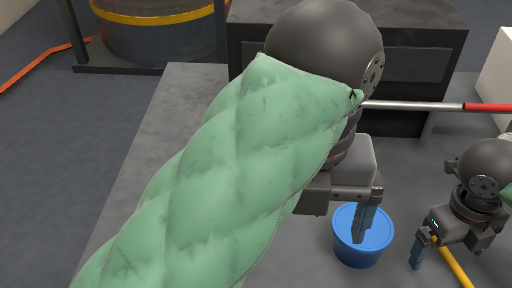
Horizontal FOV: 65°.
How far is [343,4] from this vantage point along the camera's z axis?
0.27 meters

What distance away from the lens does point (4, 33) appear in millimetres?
3185

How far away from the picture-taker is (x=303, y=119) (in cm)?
24.7

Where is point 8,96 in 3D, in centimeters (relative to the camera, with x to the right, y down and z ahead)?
(-157.0, -30.1, 254.9)

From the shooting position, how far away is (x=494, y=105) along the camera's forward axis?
834mm

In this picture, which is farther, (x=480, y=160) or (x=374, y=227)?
(x=374, y=227)

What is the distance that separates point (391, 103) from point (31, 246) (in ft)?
5.29

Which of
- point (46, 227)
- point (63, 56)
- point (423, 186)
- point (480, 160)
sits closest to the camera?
point (480, 160)

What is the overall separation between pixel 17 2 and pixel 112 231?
3.38 m

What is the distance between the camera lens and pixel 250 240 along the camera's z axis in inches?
9.21

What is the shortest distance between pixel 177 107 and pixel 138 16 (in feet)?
5.42

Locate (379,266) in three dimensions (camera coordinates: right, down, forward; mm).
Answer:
(217, 215, 705)

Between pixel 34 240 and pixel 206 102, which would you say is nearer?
pixel 206 102

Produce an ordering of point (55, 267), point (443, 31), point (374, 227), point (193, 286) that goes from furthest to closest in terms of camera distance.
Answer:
point (55, 267), point (443, 31), point (374, 227), point (193, 286)

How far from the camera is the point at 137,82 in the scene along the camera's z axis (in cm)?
266.3

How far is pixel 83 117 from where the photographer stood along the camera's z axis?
238.8 cm

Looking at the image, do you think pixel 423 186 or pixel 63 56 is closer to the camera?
pixel 423 186

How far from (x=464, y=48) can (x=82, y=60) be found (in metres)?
2.73

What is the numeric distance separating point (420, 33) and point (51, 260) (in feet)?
5.36

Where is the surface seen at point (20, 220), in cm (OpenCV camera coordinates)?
(-107.2, 34.8, 183.0)

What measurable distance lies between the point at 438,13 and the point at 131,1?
2024mm

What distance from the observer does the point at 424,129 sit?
2.970ft

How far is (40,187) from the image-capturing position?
197.8 centimetres
